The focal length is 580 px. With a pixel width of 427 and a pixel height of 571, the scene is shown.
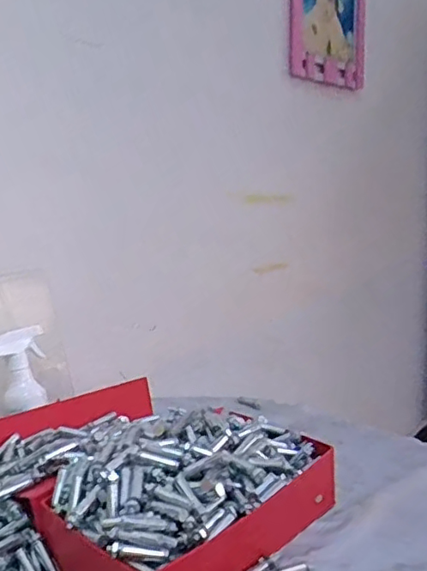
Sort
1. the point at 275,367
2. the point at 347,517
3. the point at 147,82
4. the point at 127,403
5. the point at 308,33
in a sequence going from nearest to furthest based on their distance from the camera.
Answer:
the point at 347,517 < the point at 127,403 < the point at 308,33 < the point at 147,82 < the point at 275,367

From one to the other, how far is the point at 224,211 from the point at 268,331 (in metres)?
0.368

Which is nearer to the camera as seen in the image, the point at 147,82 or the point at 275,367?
the point at 147,82

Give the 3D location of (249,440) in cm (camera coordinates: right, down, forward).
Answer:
(4.3, 18.4, 68.3)

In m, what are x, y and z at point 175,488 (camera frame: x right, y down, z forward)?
(-0.038, 0.204, 0.582)

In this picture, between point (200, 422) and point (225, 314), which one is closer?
point (200, 422)

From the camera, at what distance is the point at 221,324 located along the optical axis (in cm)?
171.8

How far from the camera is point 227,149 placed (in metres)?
1.577

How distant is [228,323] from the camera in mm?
1711

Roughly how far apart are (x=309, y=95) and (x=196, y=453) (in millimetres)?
1048

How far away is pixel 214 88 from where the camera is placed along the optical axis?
151.1cm

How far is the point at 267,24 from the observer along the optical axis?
1361 mm

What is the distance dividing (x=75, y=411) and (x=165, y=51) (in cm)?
98.6

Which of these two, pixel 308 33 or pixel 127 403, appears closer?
pixel 127 403

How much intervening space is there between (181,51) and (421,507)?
1.223 metres

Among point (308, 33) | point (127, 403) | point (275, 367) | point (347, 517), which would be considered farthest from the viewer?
point (275, 367)

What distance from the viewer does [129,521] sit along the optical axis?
545mm

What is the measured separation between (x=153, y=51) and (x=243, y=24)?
0.856 ft

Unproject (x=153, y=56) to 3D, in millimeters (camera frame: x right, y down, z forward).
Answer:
(-154, -592, 1526)

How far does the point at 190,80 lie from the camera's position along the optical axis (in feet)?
4.992

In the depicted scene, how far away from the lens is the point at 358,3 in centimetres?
150.6

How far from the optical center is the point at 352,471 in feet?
2.555
